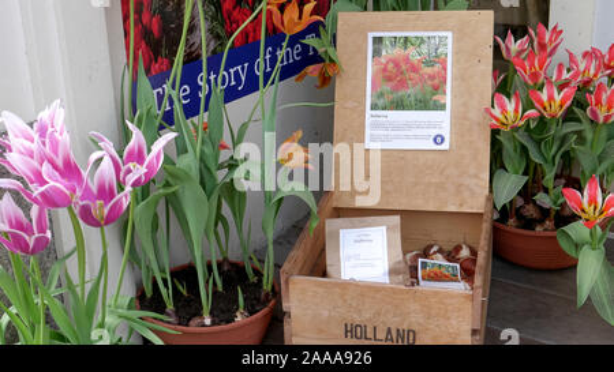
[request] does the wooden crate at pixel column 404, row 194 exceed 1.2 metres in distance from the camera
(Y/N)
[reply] Y
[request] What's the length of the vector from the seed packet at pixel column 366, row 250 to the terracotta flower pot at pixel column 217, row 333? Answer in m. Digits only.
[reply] 0.29
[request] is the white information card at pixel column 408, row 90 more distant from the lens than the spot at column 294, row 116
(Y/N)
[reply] N
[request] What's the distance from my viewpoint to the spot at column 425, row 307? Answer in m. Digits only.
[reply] 1.55
